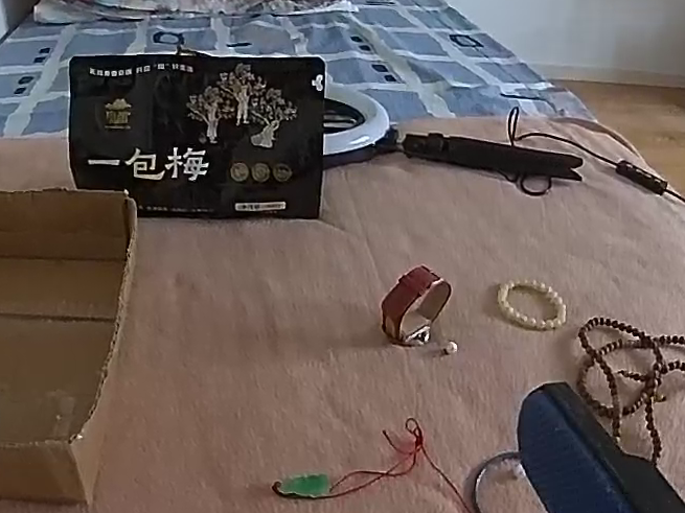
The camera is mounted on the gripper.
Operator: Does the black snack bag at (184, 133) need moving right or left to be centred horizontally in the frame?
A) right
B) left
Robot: A
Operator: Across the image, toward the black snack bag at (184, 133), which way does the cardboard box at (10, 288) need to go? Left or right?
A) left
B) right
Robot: B
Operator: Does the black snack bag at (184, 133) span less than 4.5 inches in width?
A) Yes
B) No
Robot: B
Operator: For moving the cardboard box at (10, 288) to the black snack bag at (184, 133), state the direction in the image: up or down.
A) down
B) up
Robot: B
